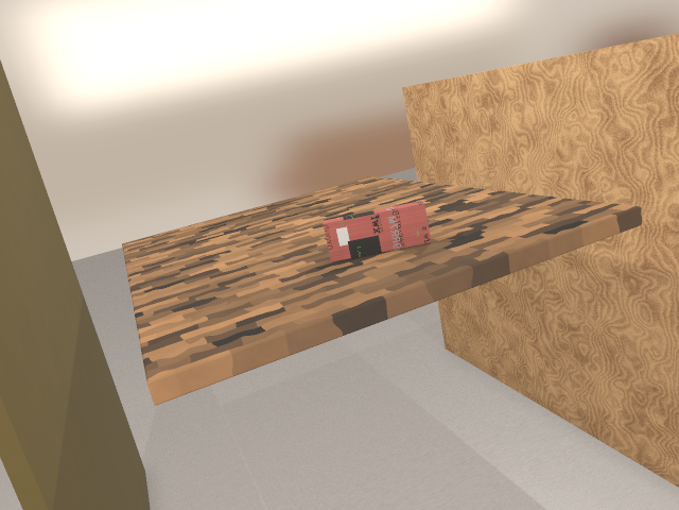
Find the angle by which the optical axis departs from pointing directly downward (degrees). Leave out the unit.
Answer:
74
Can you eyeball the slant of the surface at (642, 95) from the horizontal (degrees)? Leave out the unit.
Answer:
90
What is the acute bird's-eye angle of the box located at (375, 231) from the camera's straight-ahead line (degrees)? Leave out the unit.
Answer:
87
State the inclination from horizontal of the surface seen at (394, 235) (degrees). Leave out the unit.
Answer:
90
